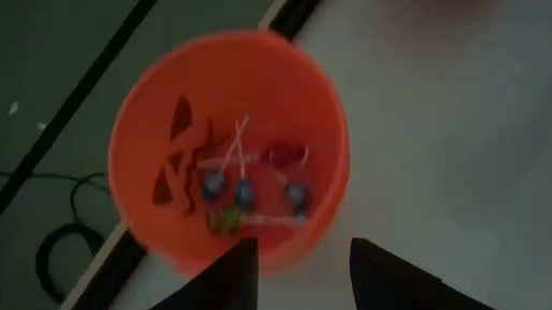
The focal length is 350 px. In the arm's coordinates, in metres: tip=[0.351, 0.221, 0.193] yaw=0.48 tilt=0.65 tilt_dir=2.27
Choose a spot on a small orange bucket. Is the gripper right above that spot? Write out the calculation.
Small orange bucket: pixel (227, 139)
Where the gripper would land: (327, 280)
Error right in the picture: about -0.083 m
Error up in the picture: about 0.121 m
Picture right, in the arm's axes = (cos(yaw), sin(yaw)) = (cos(0.48), sin(0.48)) = (0.887, 0.462)
Picture up, in the arm's axes = (-sin(yaw), cos(yaw)) = (-0.462, 0.887)
Move = error right * picture right + error up * picture up = -0.083 * (0.887, 0.462) + 0.121 * (-0.462, 0.887) = (-0.130, 0.069) m
Goal = tip + move = (0.351, 0.221) + (-0.130, 0.069) = (0.221, 0.290) m
Length of the move = sqrt((-0.130)^2 + 0.069^2) = 0.147 m
Lined up (within 0.02 m)? 0.147 >= 0.02, so no
